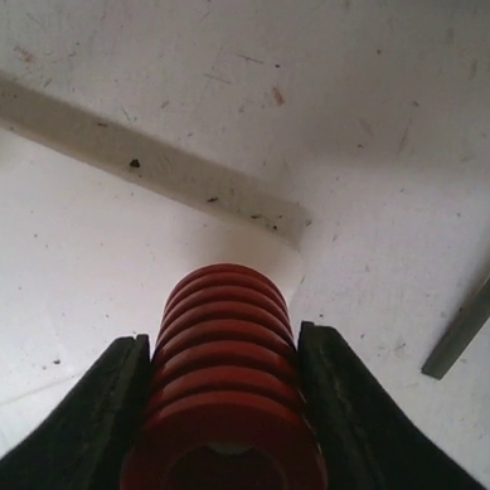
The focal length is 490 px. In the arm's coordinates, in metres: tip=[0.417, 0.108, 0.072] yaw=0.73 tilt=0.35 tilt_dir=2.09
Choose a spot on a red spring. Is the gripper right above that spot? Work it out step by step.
Red spring: pixel (224, 426)
Going straight down, the gripper lands at: (216, 354)
Error right in the picture: about -0.001 m
Error up in the picture: about 0.001 m
Picture right, in the arm's axes = (cos(yaw), sin(yaw)) = (cos(0.73), sin(0.73)) = (0.745, 0.667)
Picture up, in the arm's axes = (-sin(yaw), cos(yaw)) = (-0.667, 0.745)
Move = error right * picture right + error up * picture up = -0.001 * (0.745, 0.667) + 0.001 * (-0.667, 0.745) = (-0.001, 0.000) m
New position = tip + move = (0.417, 0.108) + (-0.001, 0.000) = (0.416, 0.108) m
Length of the move = sqrt((-0.001)^2 + 0.000^2) = 0.001 m
Lined up (within 0.02 m)? 0.001 < 0.02, so yes
